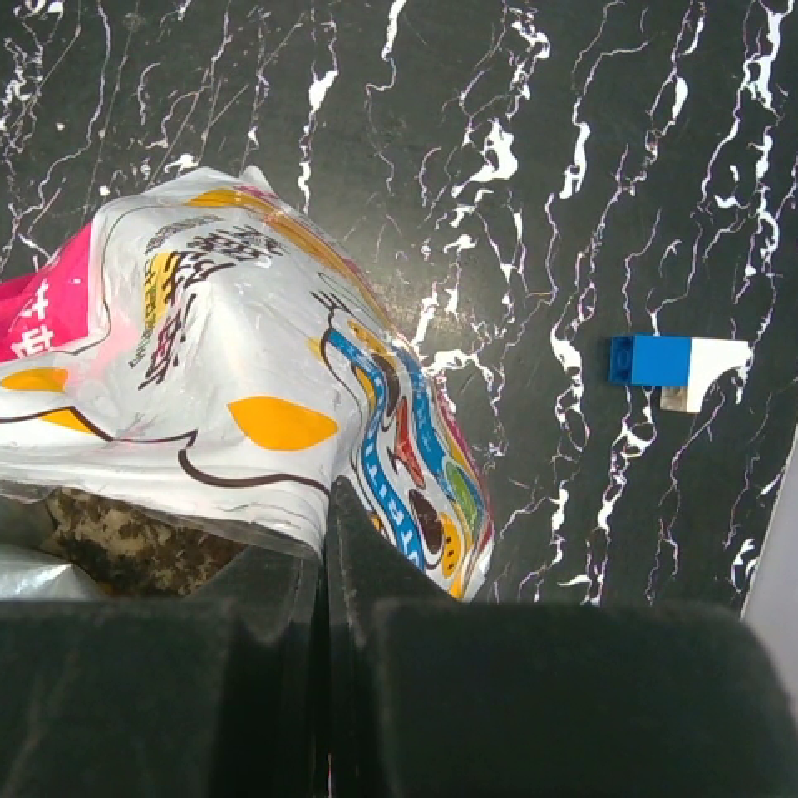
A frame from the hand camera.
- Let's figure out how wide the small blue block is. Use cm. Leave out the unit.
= 3.2
